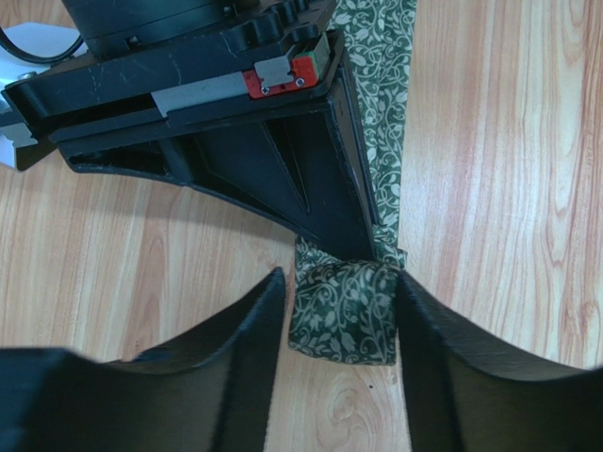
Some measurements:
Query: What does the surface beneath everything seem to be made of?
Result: It seems to be made of wood or a wood-look laminate.
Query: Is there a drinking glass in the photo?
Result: No, there is no drinking glass in view.
Query: How far does the surface at [35, 169] lie from the point of view of this shot? No need to be exact. Answer in a sentence.
Result: Its depth is about 0.21 m.
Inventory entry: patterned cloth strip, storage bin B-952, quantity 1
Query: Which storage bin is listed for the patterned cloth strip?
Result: B-952
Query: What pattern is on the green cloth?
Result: Pale leafy vines
